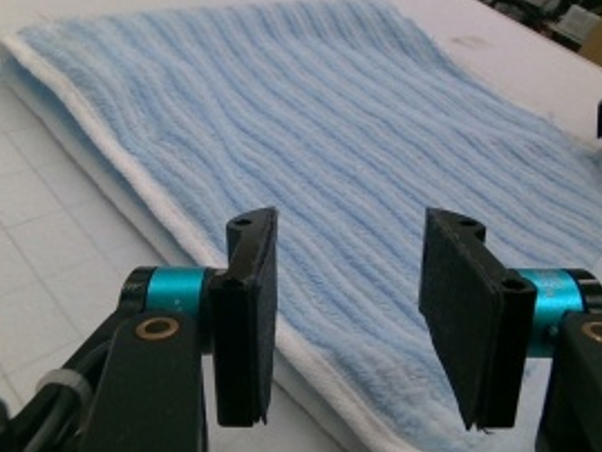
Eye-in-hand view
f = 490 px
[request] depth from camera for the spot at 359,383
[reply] The camera is 0.143 m from the spot at 359,383.
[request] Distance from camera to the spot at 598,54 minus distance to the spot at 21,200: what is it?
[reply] It's 2.464 m deeper.
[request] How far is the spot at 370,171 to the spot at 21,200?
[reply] My estimate is 0.146 m.
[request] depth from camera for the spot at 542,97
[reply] I'd estimate 0.383 m.
